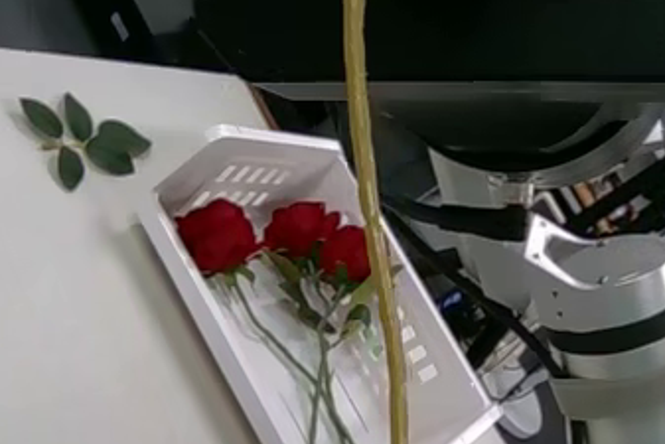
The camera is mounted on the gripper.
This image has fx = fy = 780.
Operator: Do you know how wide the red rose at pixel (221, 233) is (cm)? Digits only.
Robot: 6.2
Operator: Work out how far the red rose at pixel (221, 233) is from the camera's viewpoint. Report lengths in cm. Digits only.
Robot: 71.3
